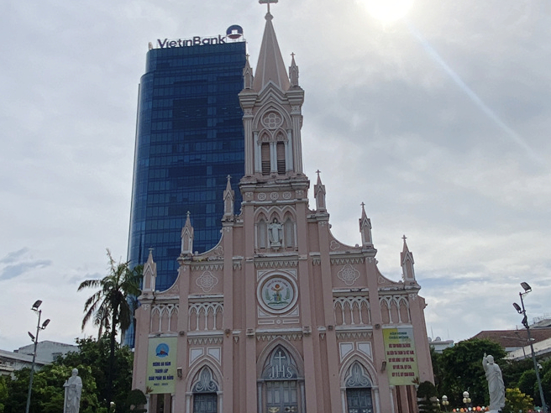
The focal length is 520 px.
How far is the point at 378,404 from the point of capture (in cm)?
2751

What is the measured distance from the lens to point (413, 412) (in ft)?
91.8

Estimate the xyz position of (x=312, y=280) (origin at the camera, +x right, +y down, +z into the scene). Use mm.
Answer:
(2184, 4362, 30349)

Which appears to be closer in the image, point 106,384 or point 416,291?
point 416,291

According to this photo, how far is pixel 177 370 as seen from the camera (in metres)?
28.0

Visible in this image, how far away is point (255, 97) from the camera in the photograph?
35.6 meters

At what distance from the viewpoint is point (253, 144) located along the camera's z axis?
1357 inches

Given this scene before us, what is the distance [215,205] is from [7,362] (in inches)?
1407

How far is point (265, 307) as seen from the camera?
2972 centimetres

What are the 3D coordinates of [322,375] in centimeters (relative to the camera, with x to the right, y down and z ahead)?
(259, 926, 2828)

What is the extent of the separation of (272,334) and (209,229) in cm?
5113

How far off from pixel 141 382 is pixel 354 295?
41.7 feet

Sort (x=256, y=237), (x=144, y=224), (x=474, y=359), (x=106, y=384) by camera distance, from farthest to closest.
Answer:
(x=144, y=224), (x=474, y=359), (x=106, y=384), (x=256, y=237)

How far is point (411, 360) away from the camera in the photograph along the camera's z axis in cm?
2817

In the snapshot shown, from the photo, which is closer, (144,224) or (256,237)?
(256,237)

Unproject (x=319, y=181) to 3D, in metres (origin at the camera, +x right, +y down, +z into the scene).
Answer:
(2.80, -1.57, 33.04)

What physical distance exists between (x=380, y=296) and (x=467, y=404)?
33.1 feet

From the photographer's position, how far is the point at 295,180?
107 feet

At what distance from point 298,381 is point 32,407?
14.4 m

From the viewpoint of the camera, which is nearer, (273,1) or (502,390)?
(502,390)

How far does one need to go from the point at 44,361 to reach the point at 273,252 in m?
48.7

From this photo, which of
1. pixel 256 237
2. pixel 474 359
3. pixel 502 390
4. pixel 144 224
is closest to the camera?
pixel 502 390

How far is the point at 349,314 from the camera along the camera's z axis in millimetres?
29556
